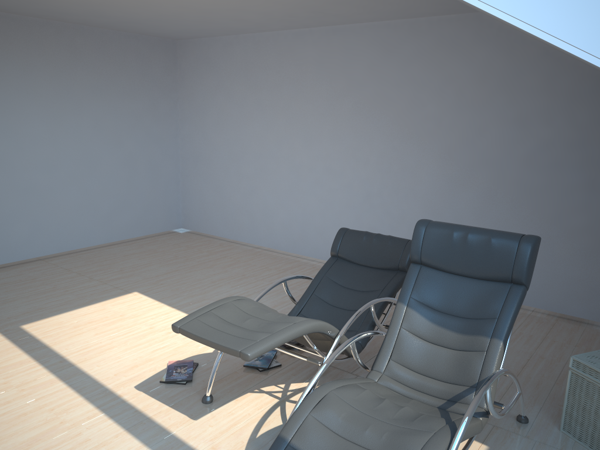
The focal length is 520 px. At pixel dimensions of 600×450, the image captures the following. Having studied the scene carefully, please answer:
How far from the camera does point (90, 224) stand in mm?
7119

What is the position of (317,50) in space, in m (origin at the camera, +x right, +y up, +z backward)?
(0.21, 2.14, -6.37)

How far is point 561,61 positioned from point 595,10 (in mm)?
4387

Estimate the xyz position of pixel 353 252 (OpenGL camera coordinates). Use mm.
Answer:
(439, -226, -4304)

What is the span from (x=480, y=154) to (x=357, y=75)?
5.65ft

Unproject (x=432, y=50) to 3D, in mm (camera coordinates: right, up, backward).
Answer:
(1406, 1853, -5506)

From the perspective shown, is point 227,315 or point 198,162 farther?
point 198,162

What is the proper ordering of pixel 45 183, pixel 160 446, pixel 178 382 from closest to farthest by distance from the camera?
1. pixel 160 446
2. pixel 178 382
3. pixel 45 183

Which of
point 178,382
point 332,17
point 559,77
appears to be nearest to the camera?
point 178,382

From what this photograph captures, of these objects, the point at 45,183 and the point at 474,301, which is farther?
the point at 45,183

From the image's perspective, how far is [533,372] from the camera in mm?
4012

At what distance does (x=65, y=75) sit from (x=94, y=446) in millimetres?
5060

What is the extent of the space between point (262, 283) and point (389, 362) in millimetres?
3012

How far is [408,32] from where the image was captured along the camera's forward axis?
5.64 meters

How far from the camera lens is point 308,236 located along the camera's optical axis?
6888 millimetres

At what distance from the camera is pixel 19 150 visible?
20.4 ft

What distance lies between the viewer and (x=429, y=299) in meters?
3.18

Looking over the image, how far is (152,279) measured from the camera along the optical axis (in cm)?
596

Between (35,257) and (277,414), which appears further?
(35,257)

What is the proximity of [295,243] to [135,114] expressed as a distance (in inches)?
116

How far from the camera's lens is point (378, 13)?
5.35m

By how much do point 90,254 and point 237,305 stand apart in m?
4.36

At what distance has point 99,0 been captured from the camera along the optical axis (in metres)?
5.09
